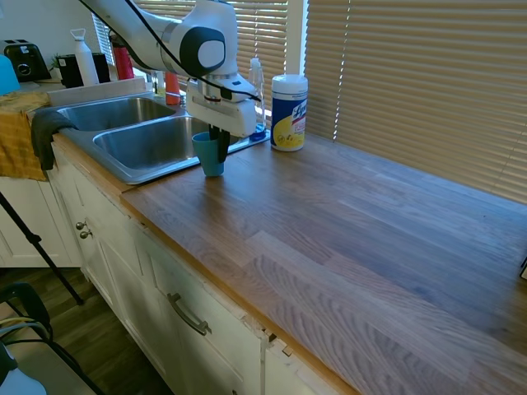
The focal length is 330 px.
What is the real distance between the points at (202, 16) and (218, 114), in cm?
20.1
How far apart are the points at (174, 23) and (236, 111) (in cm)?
19.6
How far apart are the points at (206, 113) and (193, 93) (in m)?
0.06
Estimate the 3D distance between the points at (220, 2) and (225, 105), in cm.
19.0
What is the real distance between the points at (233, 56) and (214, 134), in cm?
18.7
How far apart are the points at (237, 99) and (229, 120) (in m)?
0.07
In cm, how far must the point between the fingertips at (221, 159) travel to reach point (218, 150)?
3.2
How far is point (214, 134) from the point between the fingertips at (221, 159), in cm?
6.9
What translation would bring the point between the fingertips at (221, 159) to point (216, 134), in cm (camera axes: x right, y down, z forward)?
-0.6, -5.3, -4.5
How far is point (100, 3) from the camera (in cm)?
50.4
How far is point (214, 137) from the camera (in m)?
0.78
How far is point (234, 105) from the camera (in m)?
0.67
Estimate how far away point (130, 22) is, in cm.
56.9
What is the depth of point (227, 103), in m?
0.68
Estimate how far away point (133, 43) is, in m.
0.59
